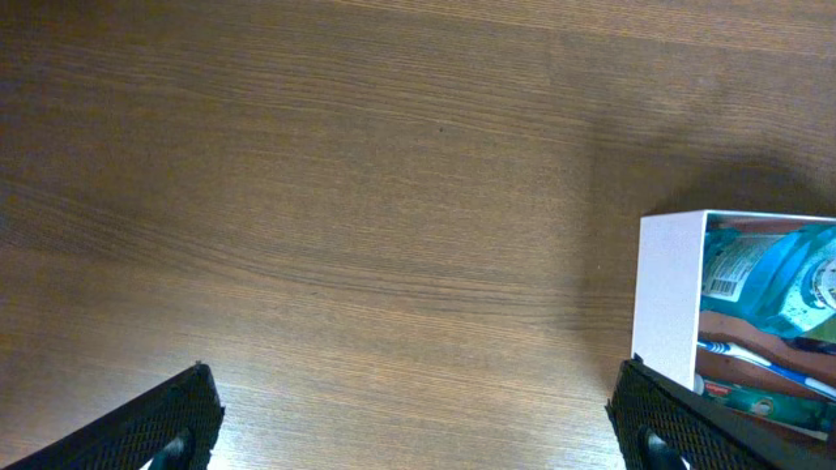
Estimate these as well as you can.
**To grab the mouthwash bottle, do I steer left or right?**
right

**Could you tell me how far to the left or right the toothbrush is from the fingers?**
right by 10.8 inches

**I need the approach-axis distance from the fingertips to the toothbrush.**
8.6 inches

**How much more forward travel do the fingers need to be level with the mouthwash bottle?**
6.5 inches

